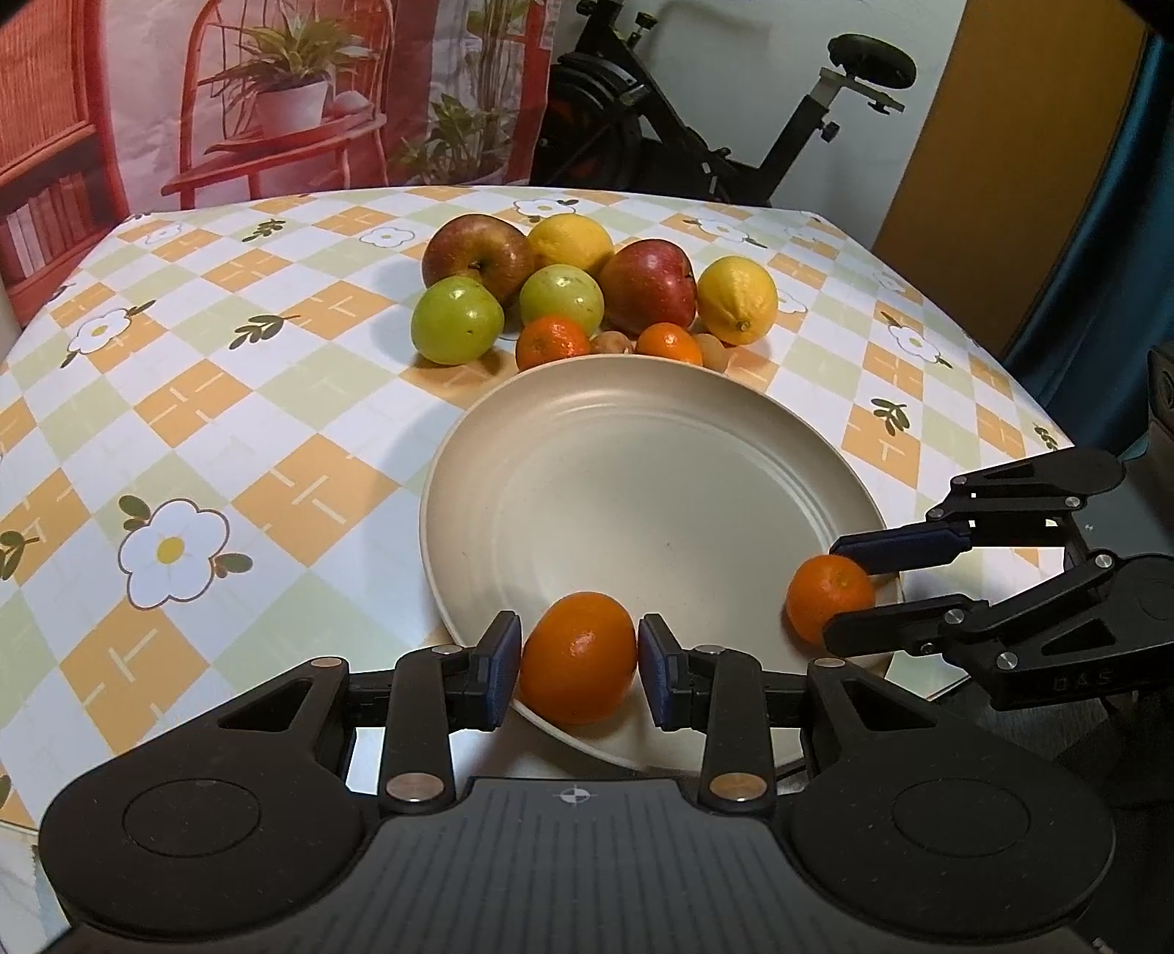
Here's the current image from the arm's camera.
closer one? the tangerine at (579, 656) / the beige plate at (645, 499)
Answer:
That would be the tangerine.
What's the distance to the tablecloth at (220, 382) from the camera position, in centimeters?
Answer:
The depth is 25.2 cm.
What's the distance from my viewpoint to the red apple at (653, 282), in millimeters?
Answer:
I'd say 289 mm.
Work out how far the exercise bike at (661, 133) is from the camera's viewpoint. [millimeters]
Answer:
1135 mm or so.
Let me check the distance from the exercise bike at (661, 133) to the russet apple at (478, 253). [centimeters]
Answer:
About 117.4 cm apart.
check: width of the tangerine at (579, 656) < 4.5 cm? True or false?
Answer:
true
